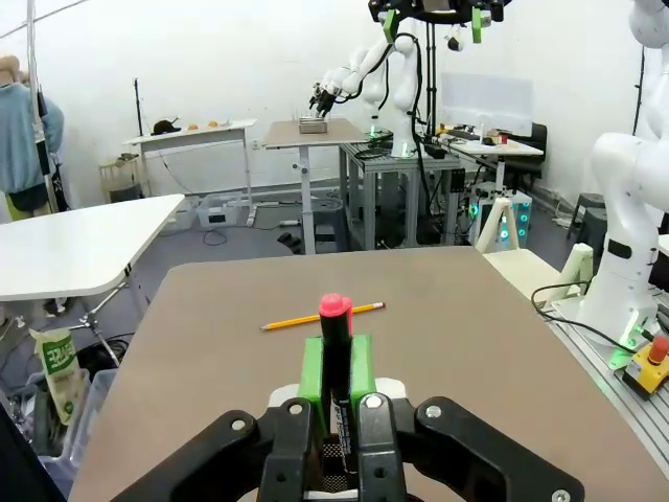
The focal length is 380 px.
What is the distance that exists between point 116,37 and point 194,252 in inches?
96.11

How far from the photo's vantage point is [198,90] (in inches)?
132.47

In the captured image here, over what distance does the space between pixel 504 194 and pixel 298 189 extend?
89.20 inches

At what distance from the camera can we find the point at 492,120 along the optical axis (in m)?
2.142

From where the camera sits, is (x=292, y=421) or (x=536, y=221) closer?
(x=292, y=421)

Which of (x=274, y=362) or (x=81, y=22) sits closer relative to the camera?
(x=274, y=362)

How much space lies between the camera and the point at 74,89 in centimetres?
305.5

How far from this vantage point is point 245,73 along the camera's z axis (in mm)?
3376

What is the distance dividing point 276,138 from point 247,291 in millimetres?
1728

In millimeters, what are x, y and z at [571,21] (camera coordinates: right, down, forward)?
(2112, -2139, 2486)

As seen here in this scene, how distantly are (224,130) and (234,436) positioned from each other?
3.214m

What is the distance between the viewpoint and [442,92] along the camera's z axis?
2.272 metres

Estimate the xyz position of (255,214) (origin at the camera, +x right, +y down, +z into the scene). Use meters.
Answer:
(-0.809, -0.419, 3.651)

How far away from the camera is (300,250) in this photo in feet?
9.413

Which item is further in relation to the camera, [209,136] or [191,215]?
[191,215]

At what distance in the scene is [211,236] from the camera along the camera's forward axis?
10.754ft

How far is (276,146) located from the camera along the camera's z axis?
1974 millimetres

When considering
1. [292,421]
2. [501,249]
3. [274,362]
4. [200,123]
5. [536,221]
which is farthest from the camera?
[200,123]

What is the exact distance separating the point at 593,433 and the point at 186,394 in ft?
1.517

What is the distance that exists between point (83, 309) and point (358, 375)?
101.55 inches

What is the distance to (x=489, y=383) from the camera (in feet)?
1.335

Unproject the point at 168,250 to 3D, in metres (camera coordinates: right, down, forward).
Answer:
(-1.452, -0.062, 3.040)

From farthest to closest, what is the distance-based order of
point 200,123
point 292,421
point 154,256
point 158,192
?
point 158,192 > point 200,123 > point 154,256 > point 292,421
